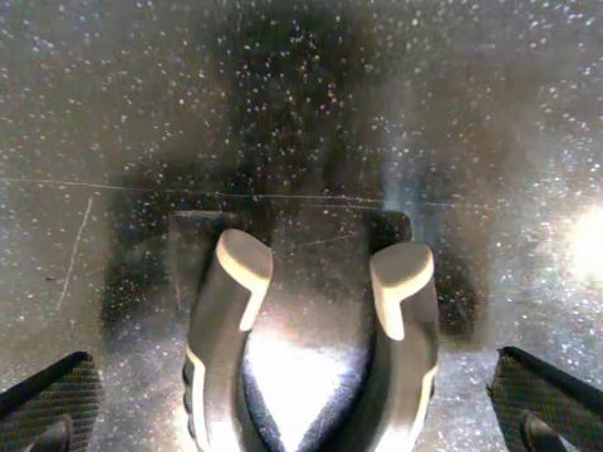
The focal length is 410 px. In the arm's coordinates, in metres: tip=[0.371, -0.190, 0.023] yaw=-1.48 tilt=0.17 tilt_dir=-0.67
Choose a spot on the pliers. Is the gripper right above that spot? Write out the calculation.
Pliers: at (382, 426)
Going straight down, the gripper lands at: (284, 352)
Gap right in the image ≈ 0.023 m
Gap up in the image ≈ -0.011 m
Image right, in the arm's axes = (cos(yaw), sin(yaw)) = (cos(-1.48), sin(-1.48)) = (0.091, -0.996)
Image up, in the arm's axes = (-sin(yaw), cos(yaw)) = (0.996, 0.091)
Move = gap right · image right + gap up · image up = 0.023 · (0.091, -0.996) + (-0.011) · (0.996, 0.091) = (-0.009, -0.024) m
Goal = tip + move = (0.371, -0.190) + (-0.009, -0.024) = (0.362, -0.214) m
Distance to move = √((-0.009)² + (-0.024)²) = 0.026 m
Lined up (within 0.02 m)? 0.026 ≥ 0.02, so no
